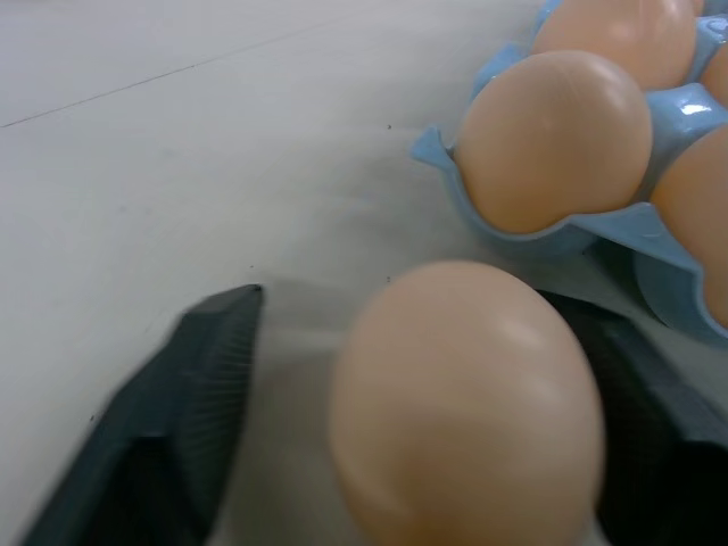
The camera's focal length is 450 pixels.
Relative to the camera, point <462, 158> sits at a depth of 101mm.
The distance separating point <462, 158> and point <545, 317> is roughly 46mm.
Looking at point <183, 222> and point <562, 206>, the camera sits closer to point <562, 206>.
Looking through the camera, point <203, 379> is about 65mm away.
